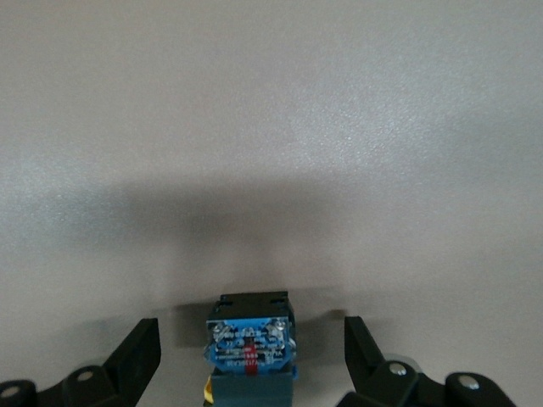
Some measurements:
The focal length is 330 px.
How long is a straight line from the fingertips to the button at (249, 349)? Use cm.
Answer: 4.2 centimeters.
